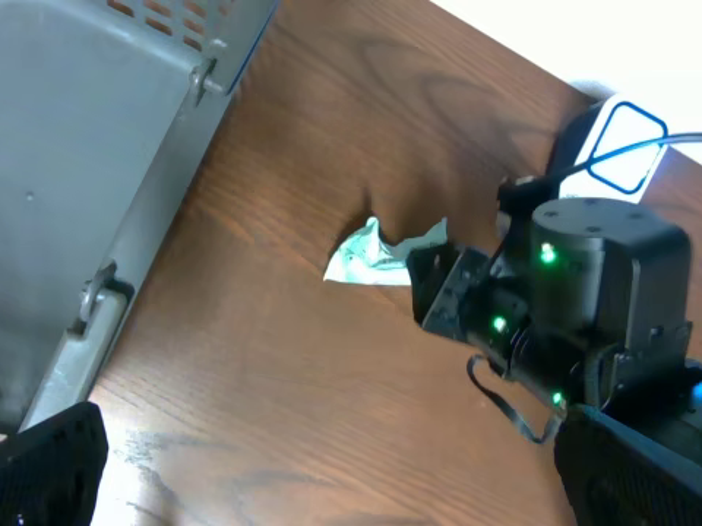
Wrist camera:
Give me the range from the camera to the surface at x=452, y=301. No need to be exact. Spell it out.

three hundred fifty-four millimetres

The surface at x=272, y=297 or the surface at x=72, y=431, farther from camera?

the surface at x=272, y=297

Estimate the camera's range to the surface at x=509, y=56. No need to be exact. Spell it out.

five hundred ninety-eight millimetres

